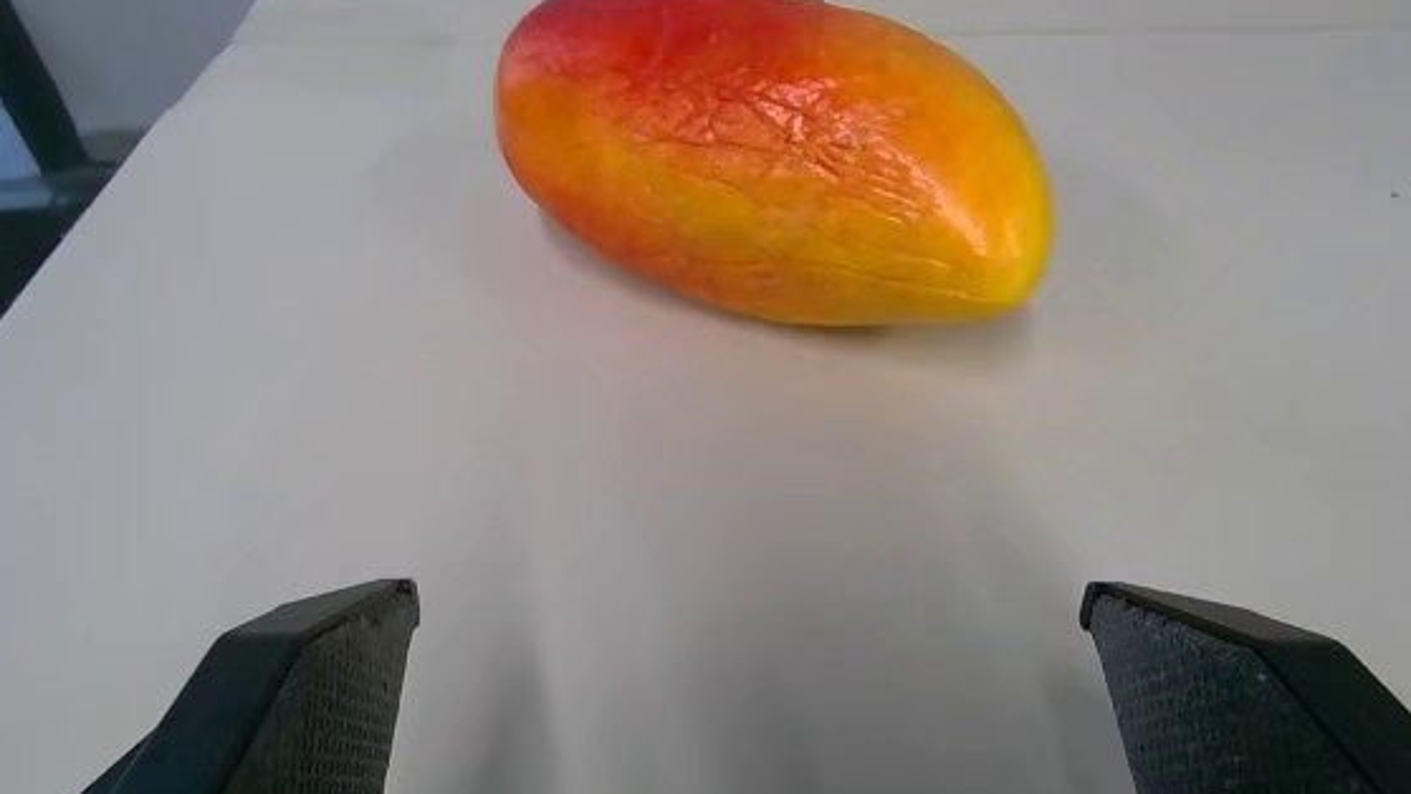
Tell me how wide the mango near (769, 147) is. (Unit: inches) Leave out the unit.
2.1
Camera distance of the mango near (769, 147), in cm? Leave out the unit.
15.9
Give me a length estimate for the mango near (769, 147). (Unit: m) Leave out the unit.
0.101
